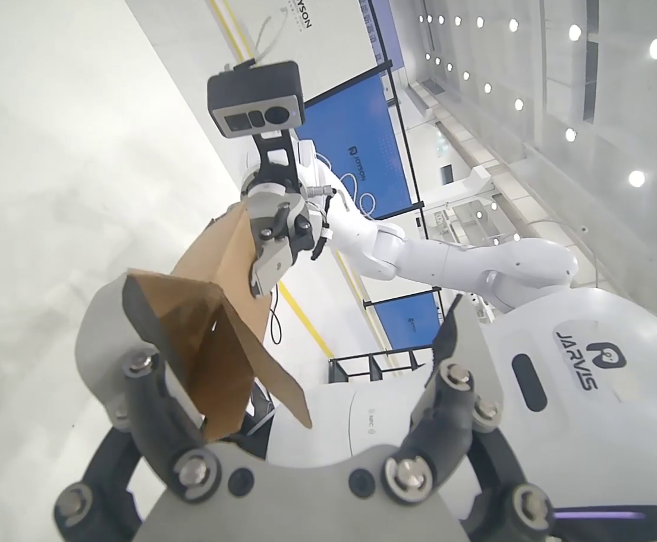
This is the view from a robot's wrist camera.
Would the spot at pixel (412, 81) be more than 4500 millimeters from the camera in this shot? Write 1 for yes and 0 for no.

1

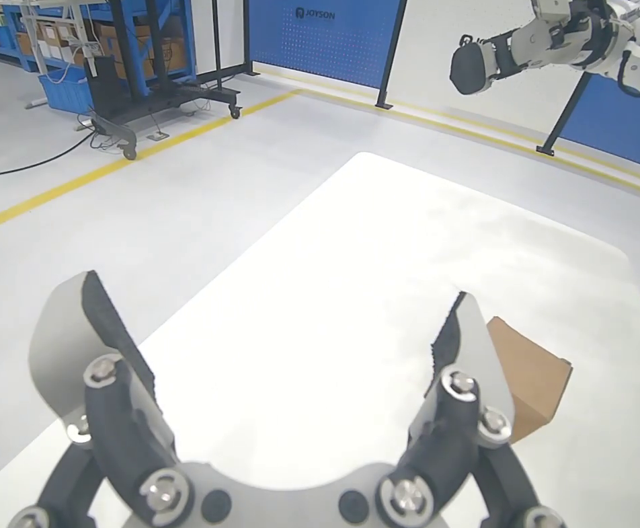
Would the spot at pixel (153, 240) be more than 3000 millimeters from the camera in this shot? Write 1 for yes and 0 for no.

0

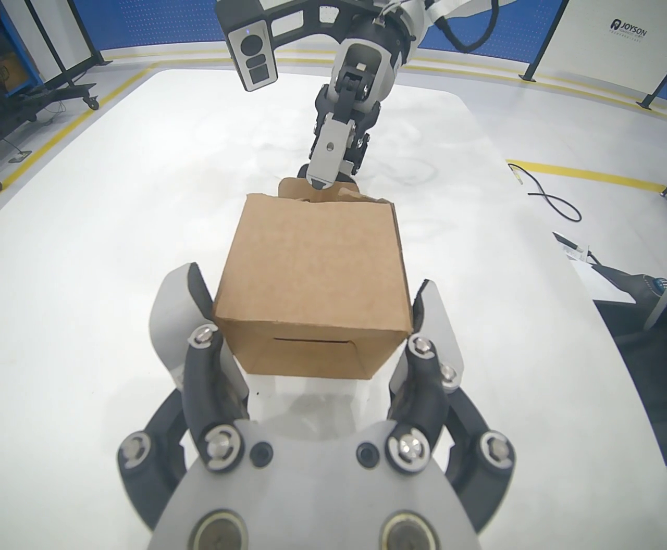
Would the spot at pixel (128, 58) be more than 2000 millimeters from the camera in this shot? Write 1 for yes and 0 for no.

1

